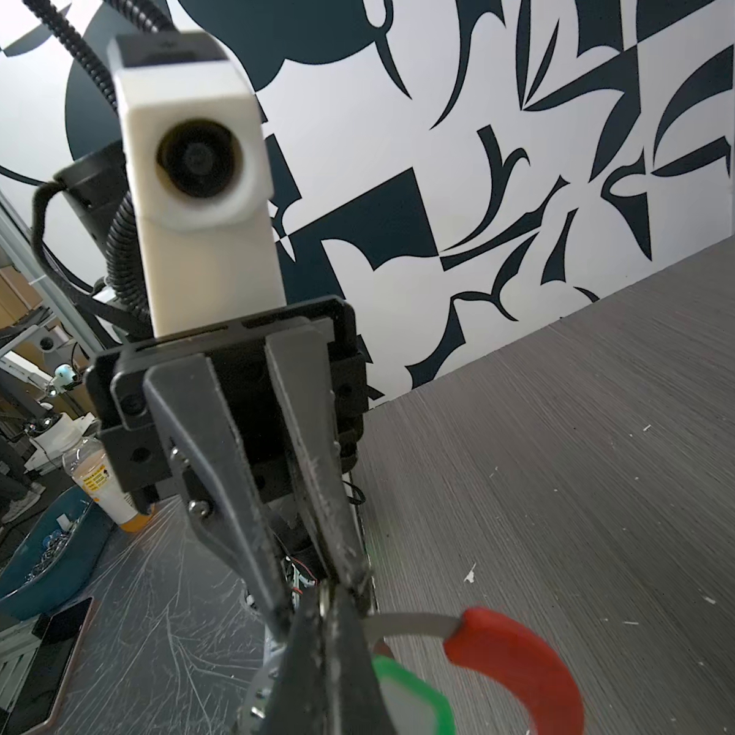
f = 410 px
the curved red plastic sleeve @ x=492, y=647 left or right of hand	right
